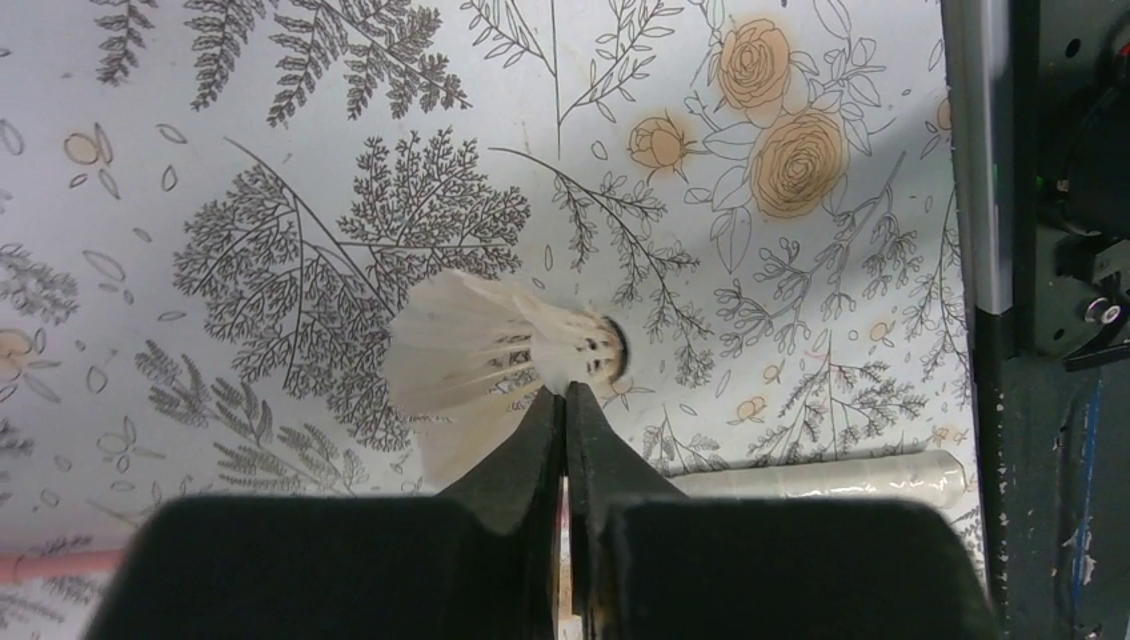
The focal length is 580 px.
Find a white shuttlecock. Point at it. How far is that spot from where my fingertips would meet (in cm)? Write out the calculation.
Where the fingertips would meet: pixel (567, 397), depth ≈ 14.9 cm
White shuttlecock: pixel (488, 346), depth ≈ 18.9 cm
Forward = object depth − fingertip depth = 18.9 − 14.9 = 4.0 cm
Right of the fingertips ≈ -2.6 cm
Down from the fingertips ≈ -1.2 cm
Total distance = √(forward² + right² + down²) = √(4.0² + (-2.6)² + (-1.2)²) = 4.9 cm
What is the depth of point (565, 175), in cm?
18.6
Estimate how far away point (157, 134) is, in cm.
15.0
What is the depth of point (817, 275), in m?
0.23
